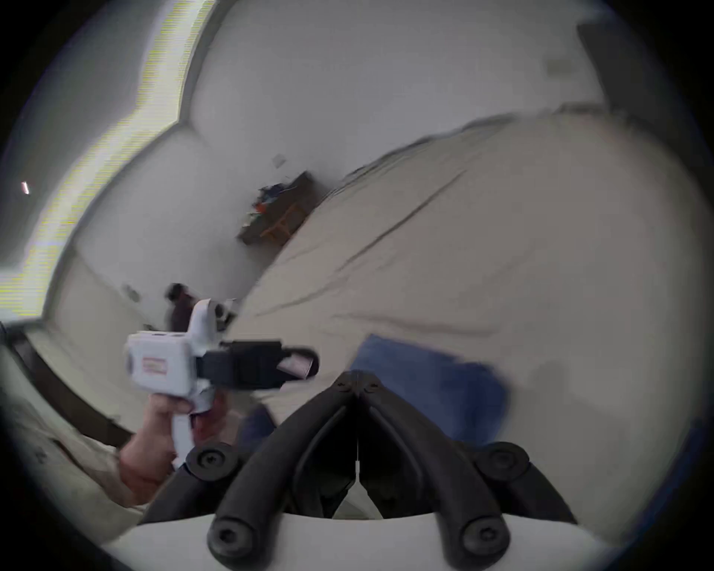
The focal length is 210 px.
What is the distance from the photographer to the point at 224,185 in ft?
6.325

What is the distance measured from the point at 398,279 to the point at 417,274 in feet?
0.148

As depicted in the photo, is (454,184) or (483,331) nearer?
(483,331)

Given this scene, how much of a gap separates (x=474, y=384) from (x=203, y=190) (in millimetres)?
2674

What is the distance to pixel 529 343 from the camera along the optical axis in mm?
204

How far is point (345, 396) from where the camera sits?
83 mm

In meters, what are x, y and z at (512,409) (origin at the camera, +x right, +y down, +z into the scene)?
(0.177, 0.140, 0.170)

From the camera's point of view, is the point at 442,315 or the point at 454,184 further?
the point at 454,184

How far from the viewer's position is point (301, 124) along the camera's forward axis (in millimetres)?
1268

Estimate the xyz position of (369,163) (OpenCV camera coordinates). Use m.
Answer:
(0.090, -0.896, 1.375)

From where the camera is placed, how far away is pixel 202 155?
1.693m

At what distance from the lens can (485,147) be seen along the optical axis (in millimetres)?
584

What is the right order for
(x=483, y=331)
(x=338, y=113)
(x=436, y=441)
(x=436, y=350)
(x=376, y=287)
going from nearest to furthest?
(x=436, y=441) < (x=483, y=331) < (x=436, y=350) < (x=376, y=287) < (x=338, y=113)

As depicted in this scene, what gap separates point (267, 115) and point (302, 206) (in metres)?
0.878

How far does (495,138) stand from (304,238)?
102.8 centimetres

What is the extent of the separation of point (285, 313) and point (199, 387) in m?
0.500

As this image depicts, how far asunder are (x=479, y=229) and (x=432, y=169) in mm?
459

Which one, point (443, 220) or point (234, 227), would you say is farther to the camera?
point (234, 227)

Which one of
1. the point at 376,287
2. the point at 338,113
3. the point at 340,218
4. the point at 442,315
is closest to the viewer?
the point at 442,315

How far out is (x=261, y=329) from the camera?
0.718 meters

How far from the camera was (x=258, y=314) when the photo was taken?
835 mm

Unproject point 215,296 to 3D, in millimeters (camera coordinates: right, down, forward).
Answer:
(-1502, 112, 1938)

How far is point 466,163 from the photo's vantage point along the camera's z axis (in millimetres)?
584
